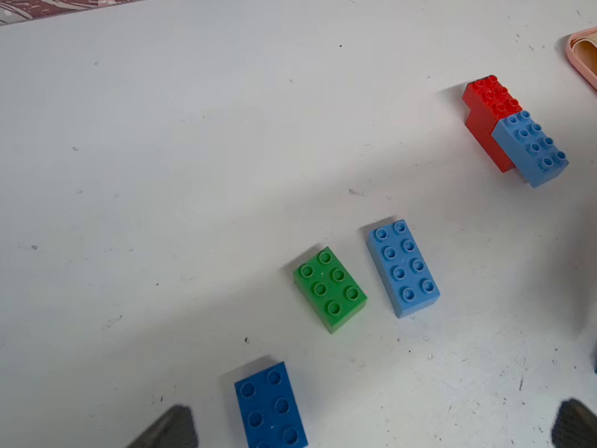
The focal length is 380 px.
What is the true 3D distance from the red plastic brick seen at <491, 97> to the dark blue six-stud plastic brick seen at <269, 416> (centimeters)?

30.1 cm.

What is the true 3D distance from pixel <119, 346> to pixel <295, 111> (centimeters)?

23.2 cm.

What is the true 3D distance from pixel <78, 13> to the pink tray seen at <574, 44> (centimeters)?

56.0 cm.

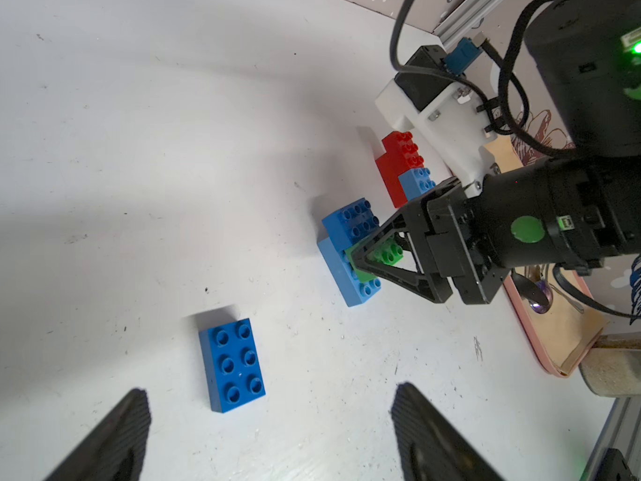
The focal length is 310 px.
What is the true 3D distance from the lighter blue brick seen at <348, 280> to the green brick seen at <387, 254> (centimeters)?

4.1 cm.

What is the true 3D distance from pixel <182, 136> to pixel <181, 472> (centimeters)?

22.6 cm.

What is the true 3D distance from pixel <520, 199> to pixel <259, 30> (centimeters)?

32.6 cm.

